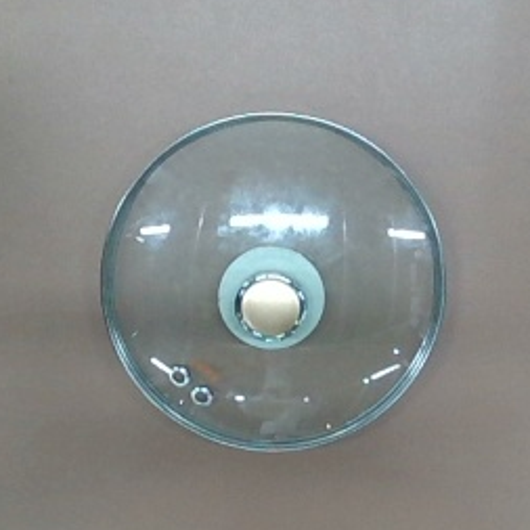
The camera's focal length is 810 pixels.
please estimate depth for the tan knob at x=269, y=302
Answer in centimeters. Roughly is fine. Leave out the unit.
51
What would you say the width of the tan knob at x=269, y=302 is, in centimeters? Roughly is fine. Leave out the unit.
4
